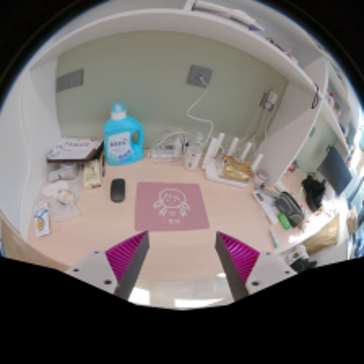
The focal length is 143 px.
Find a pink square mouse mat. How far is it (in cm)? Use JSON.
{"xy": [169, 205], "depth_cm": 51.7}
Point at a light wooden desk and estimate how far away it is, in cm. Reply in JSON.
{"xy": [98, 220], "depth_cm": 41.4}
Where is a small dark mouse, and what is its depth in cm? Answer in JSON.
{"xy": [116, 189], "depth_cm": 48.8}
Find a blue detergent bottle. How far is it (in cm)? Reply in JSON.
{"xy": [120, 139], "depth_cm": 51.2}
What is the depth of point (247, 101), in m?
0.546
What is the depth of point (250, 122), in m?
0.638
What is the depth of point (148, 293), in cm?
87.3
